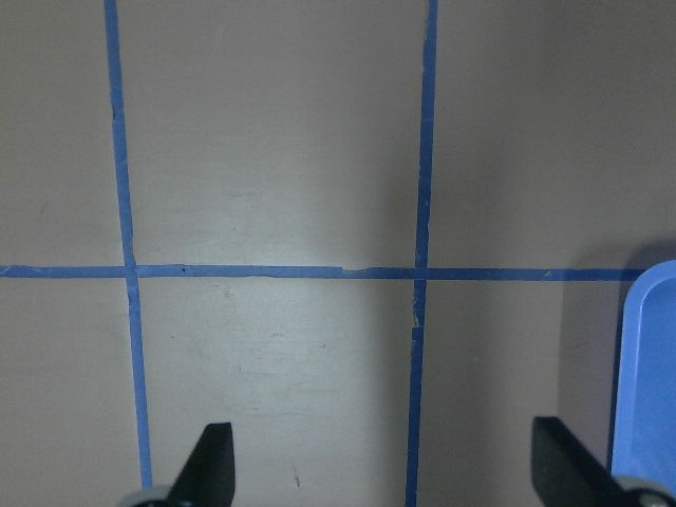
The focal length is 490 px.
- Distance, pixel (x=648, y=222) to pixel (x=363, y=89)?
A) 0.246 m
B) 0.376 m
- A)
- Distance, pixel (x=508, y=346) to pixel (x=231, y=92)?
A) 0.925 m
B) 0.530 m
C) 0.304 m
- C)
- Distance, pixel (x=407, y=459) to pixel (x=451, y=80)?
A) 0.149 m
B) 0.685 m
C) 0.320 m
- C)
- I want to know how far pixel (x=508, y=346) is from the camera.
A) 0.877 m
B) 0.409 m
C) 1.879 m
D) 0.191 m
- B)
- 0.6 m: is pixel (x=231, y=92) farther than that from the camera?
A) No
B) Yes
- A)
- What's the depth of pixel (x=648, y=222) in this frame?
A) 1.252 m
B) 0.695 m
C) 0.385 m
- C)
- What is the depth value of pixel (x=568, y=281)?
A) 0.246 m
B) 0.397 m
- B)
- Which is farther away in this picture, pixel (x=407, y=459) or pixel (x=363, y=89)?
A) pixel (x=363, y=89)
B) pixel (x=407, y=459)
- B)
